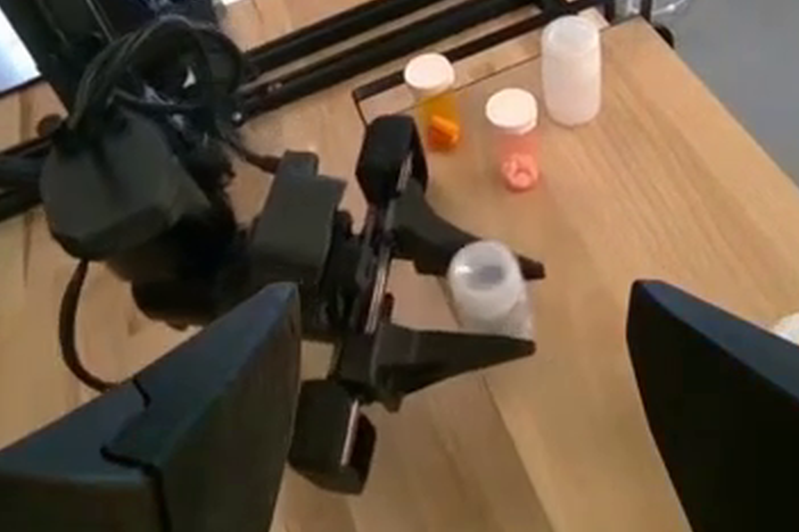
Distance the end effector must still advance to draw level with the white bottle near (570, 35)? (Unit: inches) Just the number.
12
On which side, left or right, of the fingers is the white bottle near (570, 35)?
right
